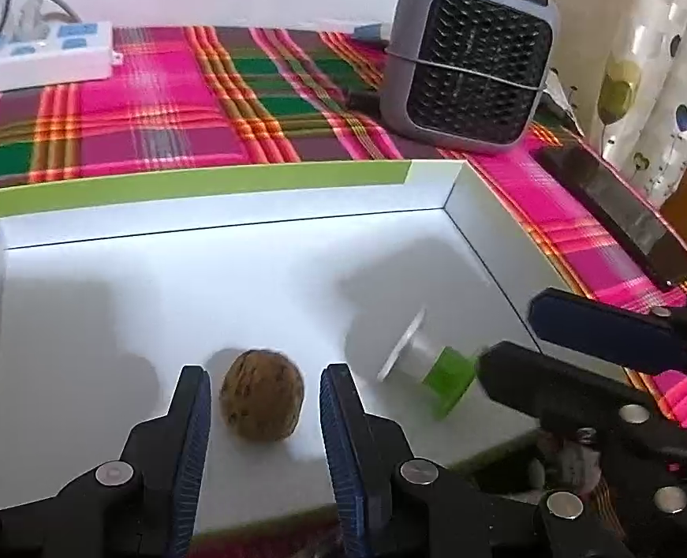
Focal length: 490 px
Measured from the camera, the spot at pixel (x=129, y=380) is 15.9 cm away.
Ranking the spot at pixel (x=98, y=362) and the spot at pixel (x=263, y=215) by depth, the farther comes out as the spot at pixel (x=263, y=215).
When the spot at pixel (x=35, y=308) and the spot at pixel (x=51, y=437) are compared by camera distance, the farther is the spot at pixel (x=35, y=308).
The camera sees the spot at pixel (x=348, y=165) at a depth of 22.5 cm.
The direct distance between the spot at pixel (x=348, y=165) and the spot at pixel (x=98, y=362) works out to 14.1 cm.
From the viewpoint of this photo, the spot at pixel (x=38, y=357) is 15.2 cm away.
